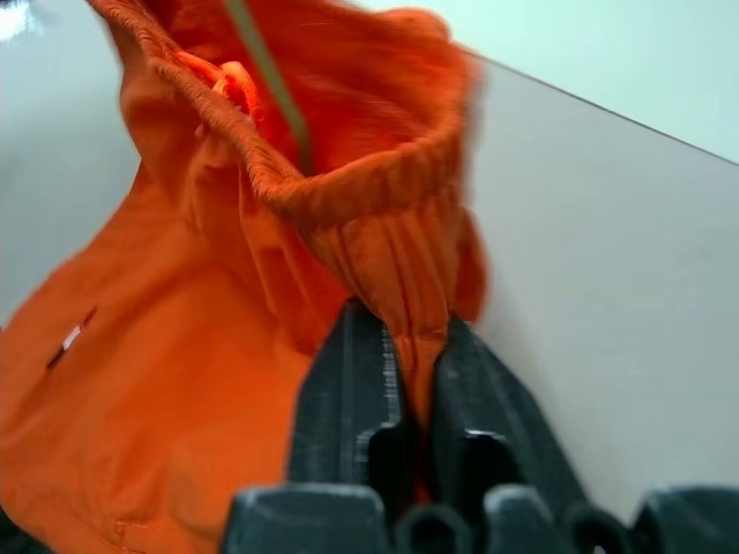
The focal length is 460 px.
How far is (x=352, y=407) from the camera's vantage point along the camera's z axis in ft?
0.200

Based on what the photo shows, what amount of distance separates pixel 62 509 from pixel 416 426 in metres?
0.171

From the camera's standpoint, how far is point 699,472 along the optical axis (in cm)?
17.4

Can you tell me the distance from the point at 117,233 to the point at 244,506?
24.9cm

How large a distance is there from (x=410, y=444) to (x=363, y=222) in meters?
0.032

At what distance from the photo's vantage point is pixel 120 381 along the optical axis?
19.8cm

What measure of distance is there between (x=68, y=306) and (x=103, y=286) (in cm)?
2.0

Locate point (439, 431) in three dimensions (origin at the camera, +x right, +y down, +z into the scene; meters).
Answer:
(0.011, 0.022, 0.064)

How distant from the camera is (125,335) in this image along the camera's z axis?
213 millimetres

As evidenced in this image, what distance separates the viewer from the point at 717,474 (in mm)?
174

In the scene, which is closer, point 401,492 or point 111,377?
point 401,492

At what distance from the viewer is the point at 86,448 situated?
17.9cm

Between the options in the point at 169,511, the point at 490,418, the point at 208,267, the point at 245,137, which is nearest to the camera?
the point at 490,418

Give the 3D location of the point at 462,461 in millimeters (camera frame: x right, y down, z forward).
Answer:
(13, 25, 61)

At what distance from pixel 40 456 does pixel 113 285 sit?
0.273 feet

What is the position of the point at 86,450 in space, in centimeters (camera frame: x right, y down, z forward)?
(-11.0, 6.9, 17.8)

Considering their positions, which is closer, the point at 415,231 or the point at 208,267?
the point at 415,231

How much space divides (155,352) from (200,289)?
0.035 meters

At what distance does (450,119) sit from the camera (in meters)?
0.075

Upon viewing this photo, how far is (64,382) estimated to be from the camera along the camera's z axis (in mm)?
205

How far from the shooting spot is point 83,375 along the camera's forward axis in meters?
0.206

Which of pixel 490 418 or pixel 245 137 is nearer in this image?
pixel 490 418

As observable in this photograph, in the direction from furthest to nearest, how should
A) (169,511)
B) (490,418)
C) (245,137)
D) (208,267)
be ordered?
(208,267)
(169,511)
(245,137)
(490,418)
